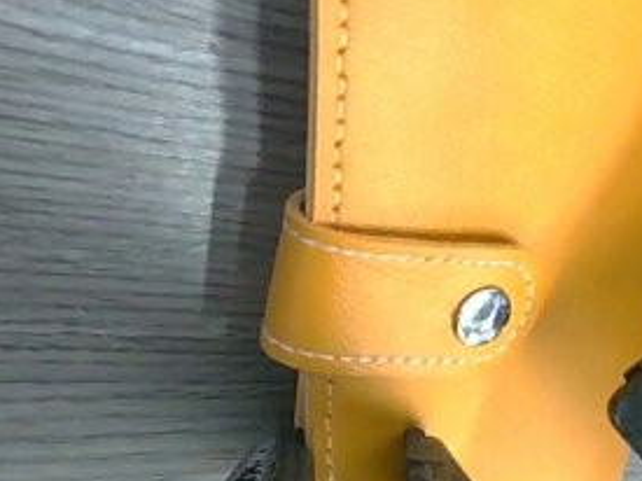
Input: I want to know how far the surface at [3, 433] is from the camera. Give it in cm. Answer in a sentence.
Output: Its depth is about 12.8 centimetres.
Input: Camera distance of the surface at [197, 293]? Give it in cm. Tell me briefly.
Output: Looks like 13.5 centimetres.
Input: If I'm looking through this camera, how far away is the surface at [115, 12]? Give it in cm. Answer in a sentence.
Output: I'd say 11.7 centimetres.
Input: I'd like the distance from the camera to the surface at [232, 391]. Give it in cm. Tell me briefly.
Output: 14.4 centimetres, roughly.
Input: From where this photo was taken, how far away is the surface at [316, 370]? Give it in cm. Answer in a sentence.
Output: Its depth is about 12.8 centimetres.
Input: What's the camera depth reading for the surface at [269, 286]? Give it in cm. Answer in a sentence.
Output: I'd estimate 13.0 centimetres.
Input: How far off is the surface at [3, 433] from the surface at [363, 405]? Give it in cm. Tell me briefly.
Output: 5.1 centimetres or so.
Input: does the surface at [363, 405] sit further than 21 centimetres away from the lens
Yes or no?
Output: no
